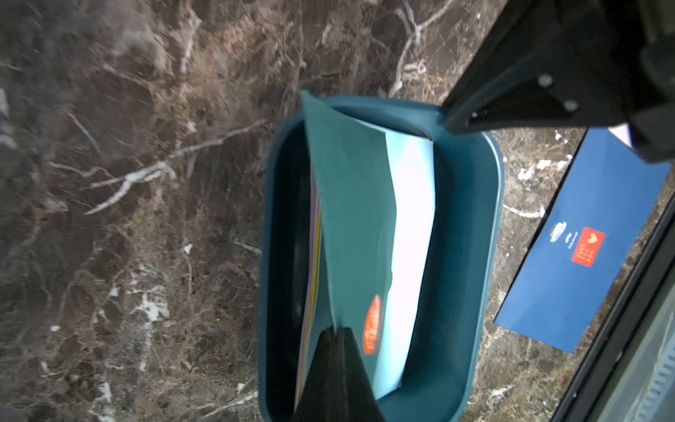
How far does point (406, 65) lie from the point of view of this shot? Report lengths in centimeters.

21.1 cm.

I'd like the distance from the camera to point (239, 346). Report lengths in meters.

0.233 m.

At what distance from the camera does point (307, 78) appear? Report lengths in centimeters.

20.5 cm.

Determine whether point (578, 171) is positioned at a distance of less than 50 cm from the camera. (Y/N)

Y.

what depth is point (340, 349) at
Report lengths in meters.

0.079 m.

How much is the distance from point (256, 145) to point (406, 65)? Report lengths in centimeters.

14.9 cm.

